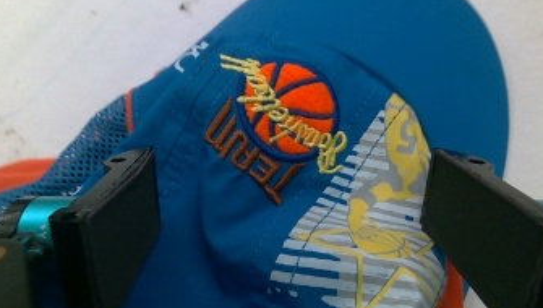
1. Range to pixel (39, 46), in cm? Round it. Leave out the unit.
20
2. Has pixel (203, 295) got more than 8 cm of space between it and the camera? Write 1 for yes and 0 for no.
1
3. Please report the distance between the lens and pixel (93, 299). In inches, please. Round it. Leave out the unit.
3
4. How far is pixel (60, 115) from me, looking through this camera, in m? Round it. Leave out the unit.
0.18
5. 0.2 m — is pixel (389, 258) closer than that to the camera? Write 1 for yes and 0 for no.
1
